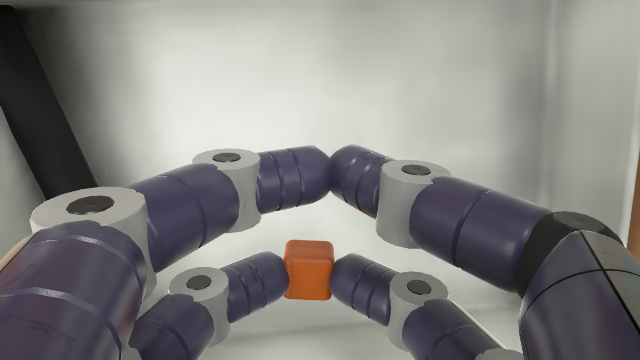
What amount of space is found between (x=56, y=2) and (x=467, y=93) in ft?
0.77

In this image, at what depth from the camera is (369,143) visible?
0.26 metres

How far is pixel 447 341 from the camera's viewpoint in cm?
15.4

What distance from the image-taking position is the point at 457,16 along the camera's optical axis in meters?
0.23

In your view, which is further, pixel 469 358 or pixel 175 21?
pixel 175 21

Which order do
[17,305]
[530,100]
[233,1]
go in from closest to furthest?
[17,305]
[233,1]
[530,100]

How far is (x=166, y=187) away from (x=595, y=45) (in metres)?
0.21

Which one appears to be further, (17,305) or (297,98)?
(297,98)

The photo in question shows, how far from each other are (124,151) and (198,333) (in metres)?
0.14

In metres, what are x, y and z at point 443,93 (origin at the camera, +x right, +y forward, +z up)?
(0.075, 0.247, 0.052)

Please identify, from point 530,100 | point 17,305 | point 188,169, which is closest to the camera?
point 17,305

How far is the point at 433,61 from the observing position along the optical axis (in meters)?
0.24

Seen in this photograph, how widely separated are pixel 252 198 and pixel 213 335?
64 mm

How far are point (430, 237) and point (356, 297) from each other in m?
0.07

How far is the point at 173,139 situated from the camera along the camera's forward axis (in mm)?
253

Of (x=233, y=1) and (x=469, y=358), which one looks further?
(x=233, y=1)

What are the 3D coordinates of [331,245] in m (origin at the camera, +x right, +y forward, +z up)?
(0.006, 0.216, -0.035)

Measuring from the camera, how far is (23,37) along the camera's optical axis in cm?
21.5

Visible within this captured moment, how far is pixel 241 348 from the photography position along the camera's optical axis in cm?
28.1

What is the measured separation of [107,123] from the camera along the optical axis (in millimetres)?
249

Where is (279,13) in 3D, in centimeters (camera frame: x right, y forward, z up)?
(-2.3, 23.1, 9.4)

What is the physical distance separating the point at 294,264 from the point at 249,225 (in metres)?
0.05

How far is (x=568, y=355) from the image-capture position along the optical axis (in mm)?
73
